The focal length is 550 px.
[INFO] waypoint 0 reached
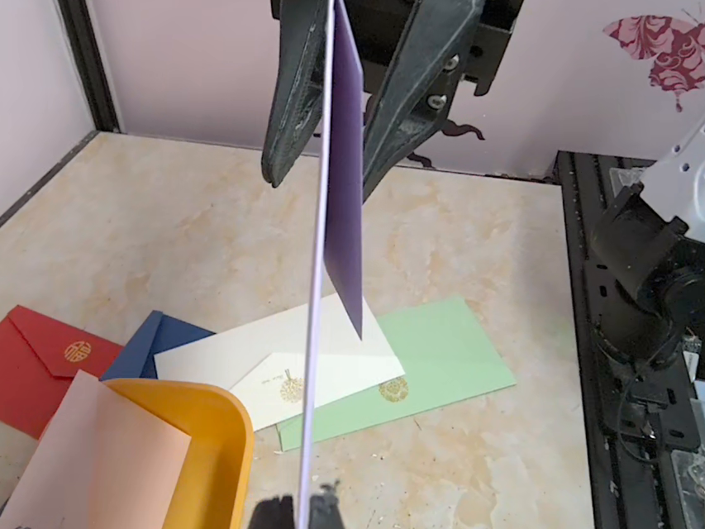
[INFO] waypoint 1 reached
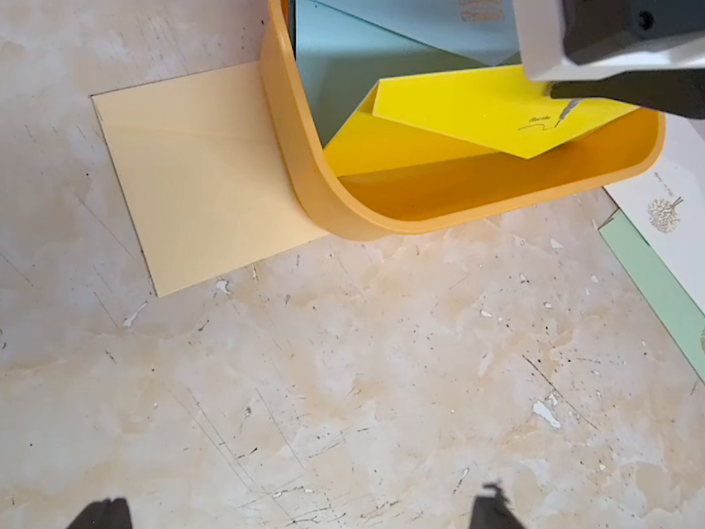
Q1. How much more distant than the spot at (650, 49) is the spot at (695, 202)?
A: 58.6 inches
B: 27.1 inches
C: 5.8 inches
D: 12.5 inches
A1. D

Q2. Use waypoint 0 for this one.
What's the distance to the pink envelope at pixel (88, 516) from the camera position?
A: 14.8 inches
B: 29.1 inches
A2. A

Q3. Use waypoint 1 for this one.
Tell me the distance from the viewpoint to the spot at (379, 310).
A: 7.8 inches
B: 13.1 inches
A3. B

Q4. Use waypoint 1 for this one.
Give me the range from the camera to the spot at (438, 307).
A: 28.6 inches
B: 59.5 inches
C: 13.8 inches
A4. C

